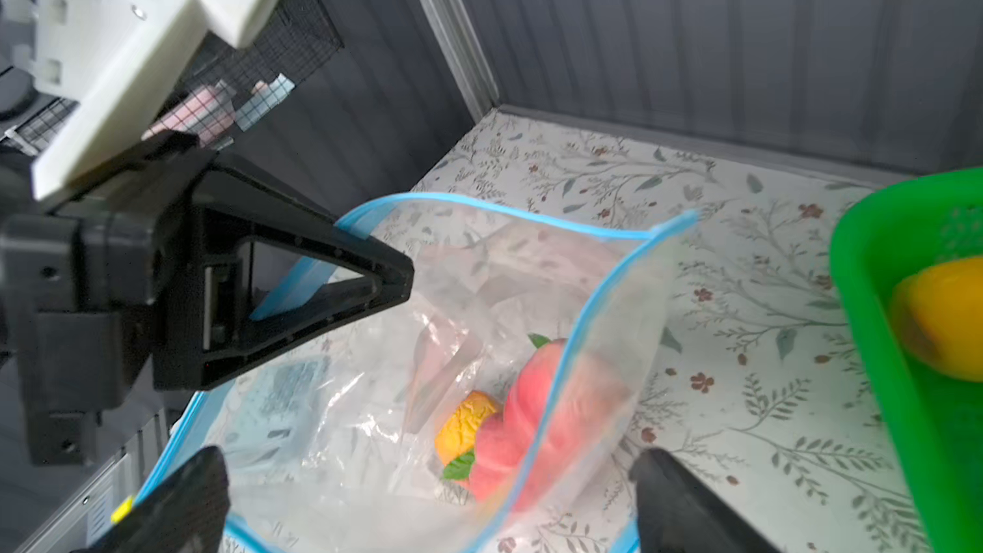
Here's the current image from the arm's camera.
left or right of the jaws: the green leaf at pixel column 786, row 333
Right

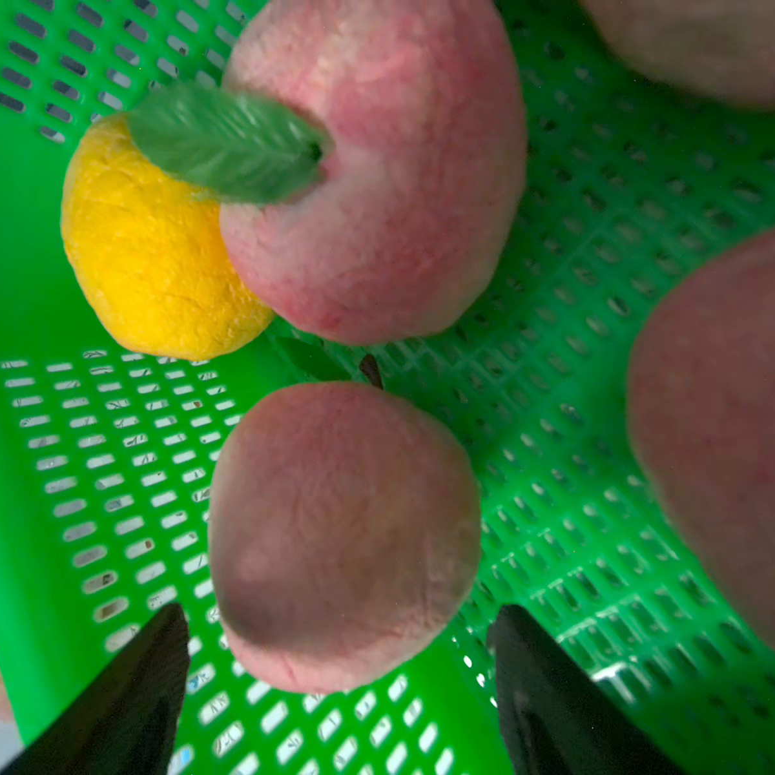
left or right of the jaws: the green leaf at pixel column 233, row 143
Left

